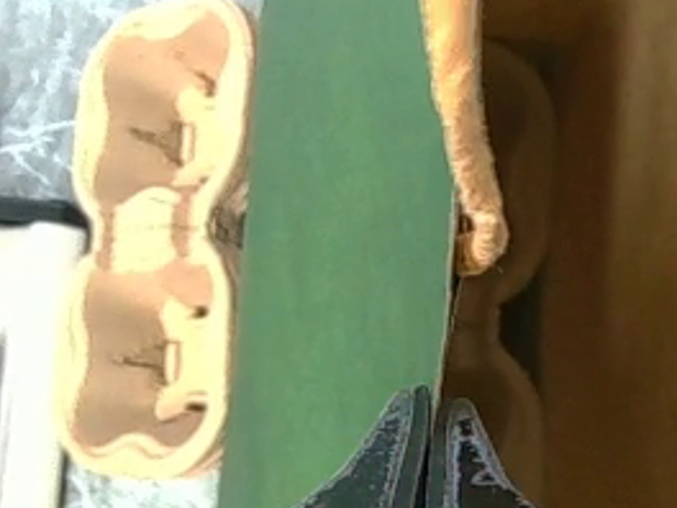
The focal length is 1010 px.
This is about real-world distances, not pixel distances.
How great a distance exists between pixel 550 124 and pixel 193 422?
20.5cm

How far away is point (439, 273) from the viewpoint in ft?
0.492

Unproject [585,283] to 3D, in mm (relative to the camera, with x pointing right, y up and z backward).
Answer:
(85, -10, -339)

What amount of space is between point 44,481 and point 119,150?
0.577 ft

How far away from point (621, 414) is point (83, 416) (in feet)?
0.849

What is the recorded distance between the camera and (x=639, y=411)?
29.7cm

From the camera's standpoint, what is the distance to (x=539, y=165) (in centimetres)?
36.3

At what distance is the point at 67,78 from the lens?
24.11 inches

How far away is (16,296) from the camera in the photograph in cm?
55.6

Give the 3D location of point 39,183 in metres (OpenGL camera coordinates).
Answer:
(-0.169, 0.040, -0.608)

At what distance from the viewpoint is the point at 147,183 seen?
50.3cm

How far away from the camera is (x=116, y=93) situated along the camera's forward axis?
0.503 m

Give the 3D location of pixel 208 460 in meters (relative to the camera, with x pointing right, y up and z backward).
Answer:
(-0.052, -0.085, -0.420)

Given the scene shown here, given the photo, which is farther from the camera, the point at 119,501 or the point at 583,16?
the point at 119,501

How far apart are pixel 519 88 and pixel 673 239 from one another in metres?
0.096

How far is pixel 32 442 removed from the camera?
1.755 feet

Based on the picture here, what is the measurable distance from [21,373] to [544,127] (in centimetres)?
31.6

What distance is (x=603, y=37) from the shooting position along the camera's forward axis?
338 millimetres

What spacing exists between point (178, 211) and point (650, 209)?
220mm

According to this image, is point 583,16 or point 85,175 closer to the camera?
point 583,16
